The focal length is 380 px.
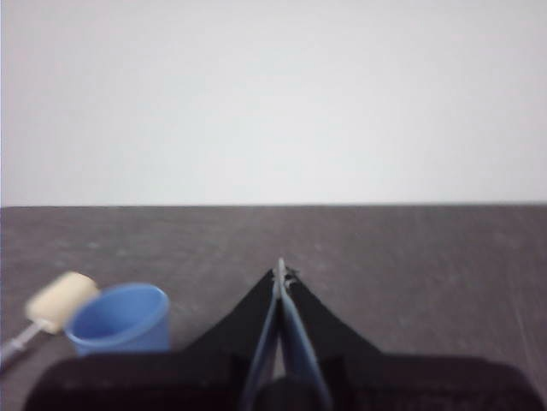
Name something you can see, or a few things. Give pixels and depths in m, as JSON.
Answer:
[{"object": "cup", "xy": [120, 319], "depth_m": 0.355}]

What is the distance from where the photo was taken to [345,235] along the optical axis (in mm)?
661

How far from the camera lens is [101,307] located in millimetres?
349

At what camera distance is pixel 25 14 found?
715 millimetres

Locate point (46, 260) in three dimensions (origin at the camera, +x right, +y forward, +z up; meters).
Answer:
(-0.402, 0.666, -0.097)

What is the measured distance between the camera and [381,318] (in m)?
0.457

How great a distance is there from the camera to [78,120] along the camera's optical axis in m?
0.789

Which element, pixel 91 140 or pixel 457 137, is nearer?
pixel 457 137

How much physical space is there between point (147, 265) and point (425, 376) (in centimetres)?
62.0

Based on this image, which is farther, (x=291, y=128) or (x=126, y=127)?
(x=126, y=127)

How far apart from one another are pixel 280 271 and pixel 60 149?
0.853 meters

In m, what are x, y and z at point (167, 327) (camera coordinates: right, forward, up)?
(-0.100, 0.345, -0.110)

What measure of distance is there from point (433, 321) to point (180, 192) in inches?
22.33

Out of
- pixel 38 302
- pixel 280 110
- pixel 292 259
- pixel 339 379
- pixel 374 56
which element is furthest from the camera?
pixel 280 110

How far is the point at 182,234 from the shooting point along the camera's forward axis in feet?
2.354

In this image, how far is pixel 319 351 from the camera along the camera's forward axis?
0.263ft

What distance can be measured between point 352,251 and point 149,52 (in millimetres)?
506

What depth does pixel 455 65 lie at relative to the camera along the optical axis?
624mm
